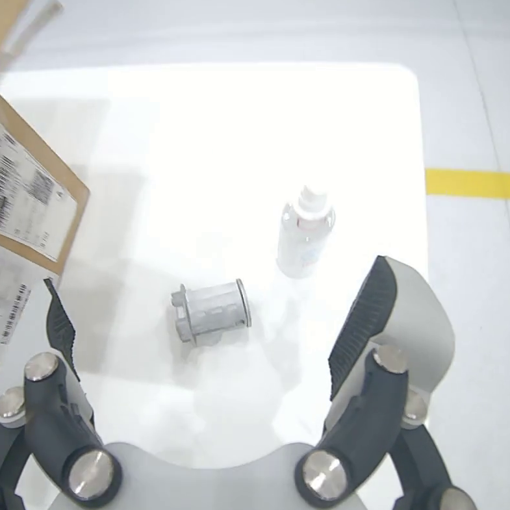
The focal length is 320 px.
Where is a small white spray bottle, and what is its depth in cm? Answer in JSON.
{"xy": [303, 235], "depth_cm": 23.1}
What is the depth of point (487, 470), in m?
0.706
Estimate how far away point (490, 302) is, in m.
0.840
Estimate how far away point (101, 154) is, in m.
0.393
